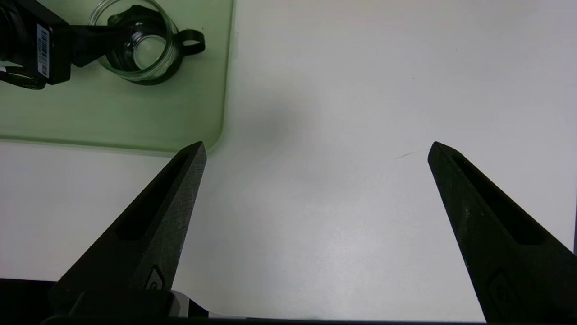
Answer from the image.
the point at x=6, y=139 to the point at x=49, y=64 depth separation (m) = 0.08
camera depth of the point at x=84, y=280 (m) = 0.06
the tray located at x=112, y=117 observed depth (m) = 0.31
